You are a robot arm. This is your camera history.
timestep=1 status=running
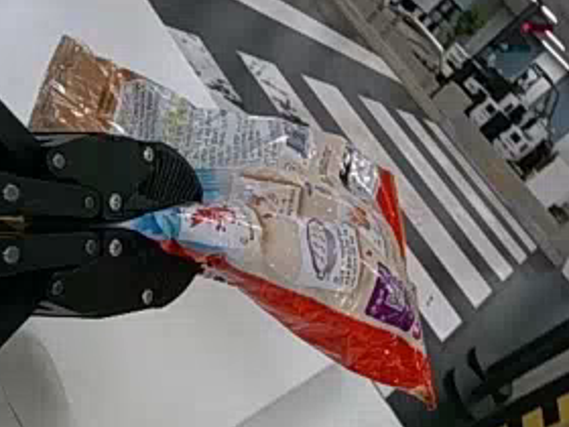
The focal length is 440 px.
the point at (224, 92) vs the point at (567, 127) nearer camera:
the point at (224, 92)
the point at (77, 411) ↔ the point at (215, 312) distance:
0.15 m
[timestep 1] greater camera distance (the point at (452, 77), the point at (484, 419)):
the point at (452, 77)
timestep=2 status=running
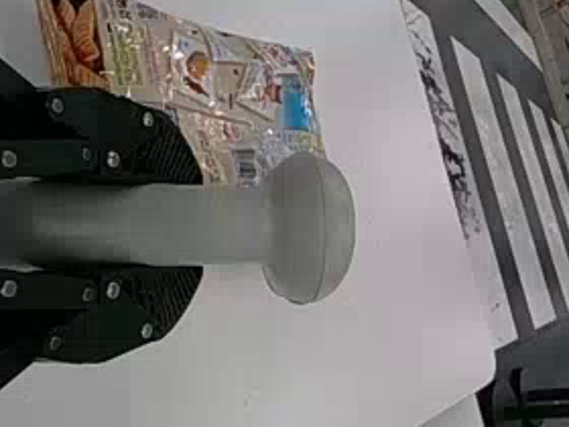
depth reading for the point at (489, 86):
3.59 m
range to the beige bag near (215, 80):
0.30 m
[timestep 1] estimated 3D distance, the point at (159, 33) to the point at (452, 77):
7.96 m
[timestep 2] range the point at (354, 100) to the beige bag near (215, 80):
0.25 m
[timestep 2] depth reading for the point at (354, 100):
0.51 m
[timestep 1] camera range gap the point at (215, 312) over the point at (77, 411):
0.13 m
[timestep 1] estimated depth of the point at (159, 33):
0.76 m
